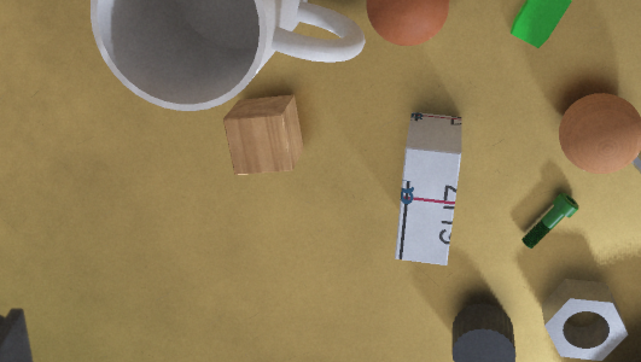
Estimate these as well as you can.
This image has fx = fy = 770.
[request] Find the distance between the mug at (205, 10) and the camera. (Unit: cm)
[reply] 40.1
[request] Range to the box at (429, 188)? (Unit: cm)
[reply] 37.2
[request] Let me know whether the USB stick at (545, 6) is farther from the camera than 19 cm. (Y/N)
[reply] Y
